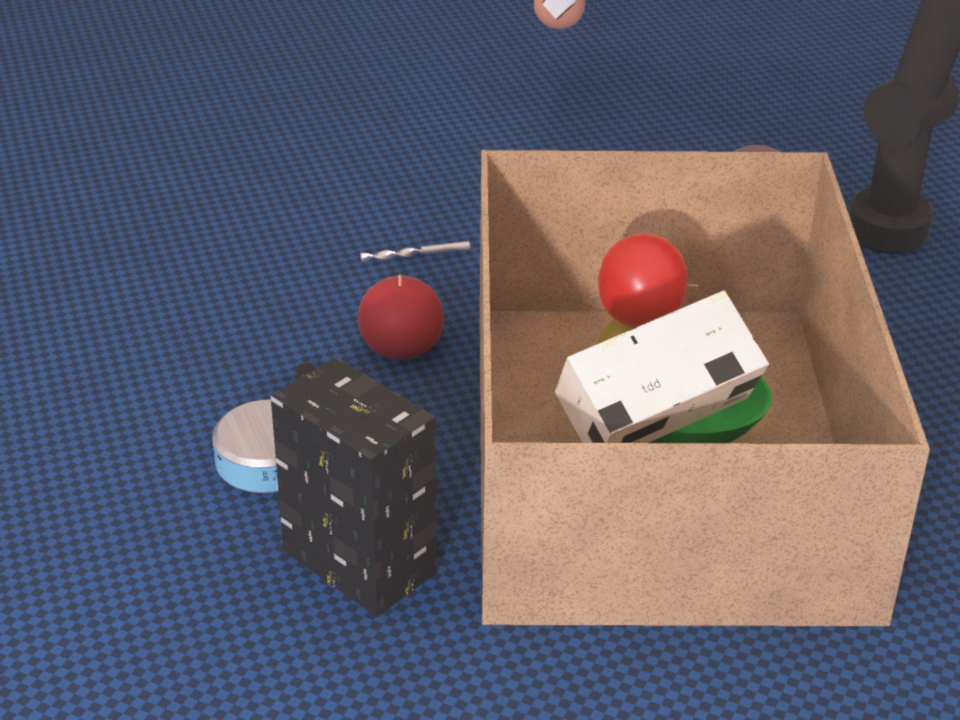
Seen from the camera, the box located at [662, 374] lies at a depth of 1.18m.
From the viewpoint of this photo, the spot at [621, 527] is 1.16m away.
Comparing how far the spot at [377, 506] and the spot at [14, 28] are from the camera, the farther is the spot at [14, 28].
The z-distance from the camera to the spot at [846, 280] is 1.34m.
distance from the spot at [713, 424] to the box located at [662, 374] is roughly 0.16m
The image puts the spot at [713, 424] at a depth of 1.32m.
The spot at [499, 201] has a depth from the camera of 1.46m.
